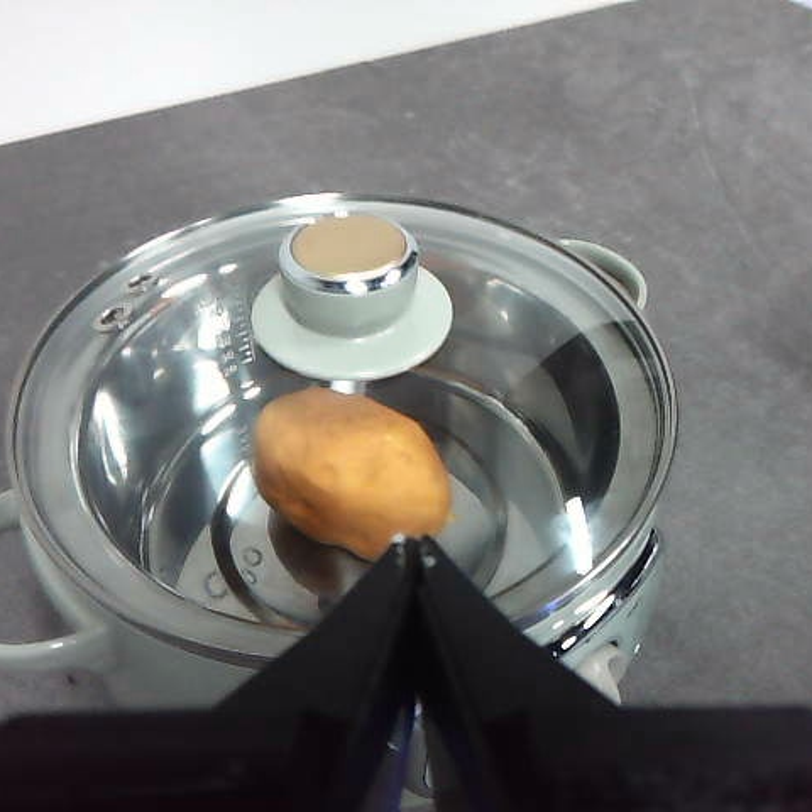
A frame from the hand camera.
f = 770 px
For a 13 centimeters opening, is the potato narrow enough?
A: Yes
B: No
A
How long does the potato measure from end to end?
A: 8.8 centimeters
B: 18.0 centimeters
A
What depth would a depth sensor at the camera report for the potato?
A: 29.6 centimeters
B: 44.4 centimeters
A
